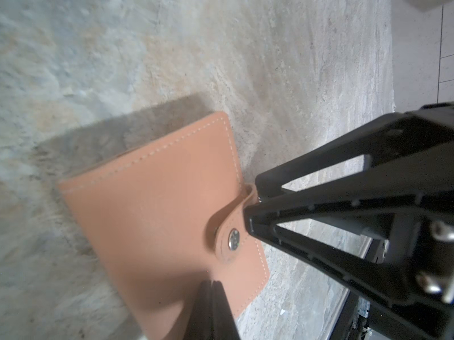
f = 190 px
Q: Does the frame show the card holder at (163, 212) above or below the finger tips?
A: above
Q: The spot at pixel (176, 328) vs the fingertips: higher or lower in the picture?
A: lower
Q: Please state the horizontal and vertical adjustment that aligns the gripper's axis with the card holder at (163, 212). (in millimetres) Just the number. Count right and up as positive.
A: (-19, 37)
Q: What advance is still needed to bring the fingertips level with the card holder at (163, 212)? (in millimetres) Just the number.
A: 9
